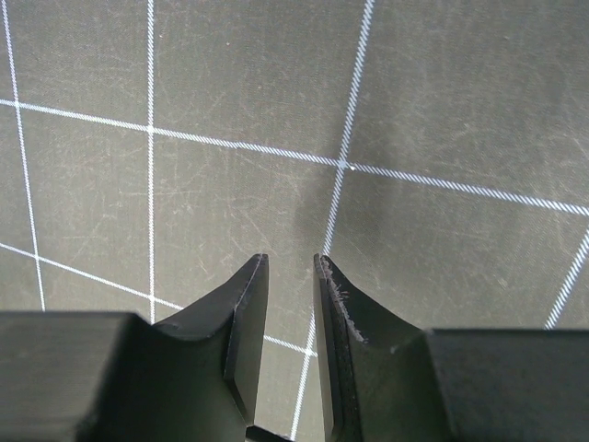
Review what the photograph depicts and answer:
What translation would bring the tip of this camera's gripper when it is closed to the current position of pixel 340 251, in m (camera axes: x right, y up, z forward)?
(0.025, 0.002, 0.031)

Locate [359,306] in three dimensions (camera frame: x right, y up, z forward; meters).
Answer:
(0.016, -0.022, 0.091)

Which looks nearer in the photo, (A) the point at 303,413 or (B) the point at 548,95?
(B) the point at 548,95

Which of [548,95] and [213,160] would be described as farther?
[213,160]

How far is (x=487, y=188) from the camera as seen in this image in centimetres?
15.0

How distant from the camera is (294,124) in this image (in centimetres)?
17.0

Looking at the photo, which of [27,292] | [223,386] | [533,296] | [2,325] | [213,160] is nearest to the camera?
[2,325]

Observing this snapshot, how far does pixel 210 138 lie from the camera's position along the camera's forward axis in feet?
0.615

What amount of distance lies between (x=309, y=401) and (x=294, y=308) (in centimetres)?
6.3

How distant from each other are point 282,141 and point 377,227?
0.202 feet

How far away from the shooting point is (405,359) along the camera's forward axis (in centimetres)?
4.1

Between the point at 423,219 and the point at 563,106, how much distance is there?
0.218 ft

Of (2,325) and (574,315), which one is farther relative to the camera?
(574,315)

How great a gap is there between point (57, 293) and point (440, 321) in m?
0.266

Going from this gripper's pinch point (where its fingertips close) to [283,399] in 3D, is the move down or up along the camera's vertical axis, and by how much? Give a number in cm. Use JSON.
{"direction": "down", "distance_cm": 9.2}

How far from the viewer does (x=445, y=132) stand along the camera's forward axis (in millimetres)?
149

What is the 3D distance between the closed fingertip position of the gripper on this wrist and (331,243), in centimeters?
3.8

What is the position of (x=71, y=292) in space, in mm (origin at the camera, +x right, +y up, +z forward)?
(-165, -53, 262)

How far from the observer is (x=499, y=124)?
142 mm

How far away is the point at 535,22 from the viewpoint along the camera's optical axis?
5.08 inches

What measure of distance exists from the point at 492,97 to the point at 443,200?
0.147ft

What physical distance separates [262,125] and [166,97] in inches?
2.26

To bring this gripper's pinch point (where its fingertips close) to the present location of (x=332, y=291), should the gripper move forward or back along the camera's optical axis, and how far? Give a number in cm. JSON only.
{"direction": "back", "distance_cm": 4.7}

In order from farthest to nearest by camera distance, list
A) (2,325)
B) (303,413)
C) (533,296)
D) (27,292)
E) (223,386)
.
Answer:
1. (27,292)
2. (303,413)
3. (533,296)
4. (223,386)
5. (2,325)

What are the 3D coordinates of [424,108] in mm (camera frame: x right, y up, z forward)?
(54, 47, 149)

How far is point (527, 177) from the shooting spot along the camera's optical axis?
0.471 ft

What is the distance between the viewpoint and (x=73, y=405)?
0.096 feet
